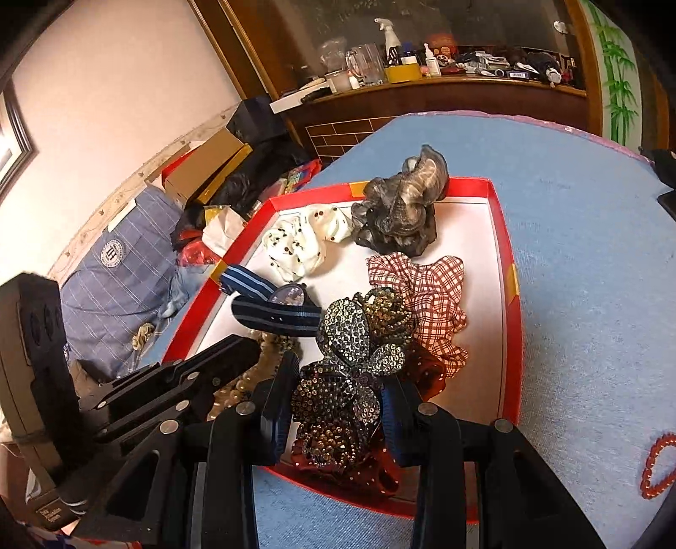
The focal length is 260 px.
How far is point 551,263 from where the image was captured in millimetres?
156

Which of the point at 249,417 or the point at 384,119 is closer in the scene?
the point at 249,417

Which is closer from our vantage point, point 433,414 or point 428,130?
point 433,414

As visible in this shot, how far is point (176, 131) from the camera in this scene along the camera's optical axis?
3.469 feet

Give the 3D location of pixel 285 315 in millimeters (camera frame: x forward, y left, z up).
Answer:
(152, 28, -14)

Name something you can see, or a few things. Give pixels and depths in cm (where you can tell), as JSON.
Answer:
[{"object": "red-rimmed tray", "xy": [505, 270], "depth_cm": 15.2}, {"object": "worktop", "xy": [571, 262]}, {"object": "rhinestone butterfly hair clip", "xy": [351, 355], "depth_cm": 10.5}]

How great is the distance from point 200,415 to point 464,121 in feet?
1.960

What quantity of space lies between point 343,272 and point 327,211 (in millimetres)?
53

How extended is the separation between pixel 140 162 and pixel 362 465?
5.186 ft

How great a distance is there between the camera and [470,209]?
0.217 metres

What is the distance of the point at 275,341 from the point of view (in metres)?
0.185

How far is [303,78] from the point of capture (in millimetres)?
936

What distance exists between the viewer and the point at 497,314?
0.148 metres

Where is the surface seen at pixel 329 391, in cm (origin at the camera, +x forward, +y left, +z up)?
(10.2, 0.1, -4.1)

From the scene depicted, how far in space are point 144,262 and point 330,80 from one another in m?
1.065

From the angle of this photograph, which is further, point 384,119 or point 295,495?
point 384,119

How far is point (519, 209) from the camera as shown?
0.672 ft

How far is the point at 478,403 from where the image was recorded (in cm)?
12.0
